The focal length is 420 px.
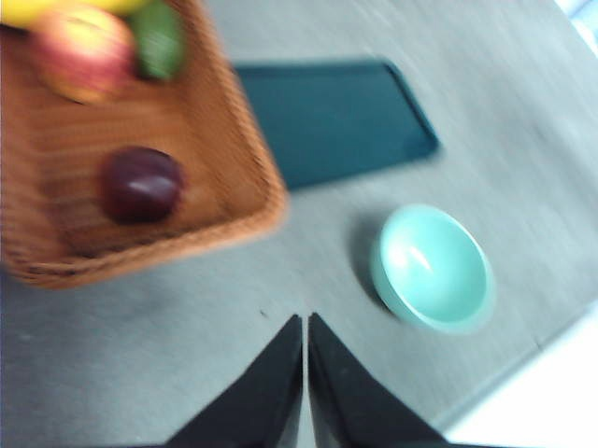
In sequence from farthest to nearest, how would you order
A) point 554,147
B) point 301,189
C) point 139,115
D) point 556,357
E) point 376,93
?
point 554,147, point 376,93, point 556,357, point 301,189, point 139,115

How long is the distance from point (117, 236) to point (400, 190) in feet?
1.01

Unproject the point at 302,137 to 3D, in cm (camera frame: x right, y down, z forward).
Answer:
(-0.4, -9.6, 46.6)

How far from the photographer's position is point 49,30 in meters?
0.32

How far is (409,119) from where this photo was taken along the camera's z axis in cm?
55.5

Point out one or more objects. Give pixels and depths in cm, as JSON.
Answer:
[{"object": "plum", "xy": [141, 183], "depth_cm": 30.1}]

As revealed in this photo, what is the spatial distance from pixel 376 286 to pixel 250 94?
0.24 meters

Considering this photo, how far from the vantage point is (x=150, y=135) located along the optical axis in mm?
386

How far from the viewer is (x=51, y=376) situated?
0.950ft

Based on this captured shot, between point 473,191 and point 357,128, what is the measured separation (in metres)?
0.17

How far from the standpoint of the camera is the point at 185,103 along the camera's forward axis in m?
0.41

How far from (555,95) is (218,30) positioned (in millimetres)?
593

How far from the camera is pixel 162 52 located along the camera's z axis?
0.37 meters

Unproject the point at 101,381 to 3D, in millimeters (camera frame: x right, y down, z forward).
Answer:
(-144, 110, 300)

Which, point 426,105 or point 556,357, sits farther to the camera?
point 426,105

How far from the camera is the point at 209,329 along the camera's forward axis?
34.3 centimetres

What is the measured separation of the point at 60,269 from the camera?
261 millimetres

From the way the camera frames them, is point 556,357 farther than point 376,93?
No
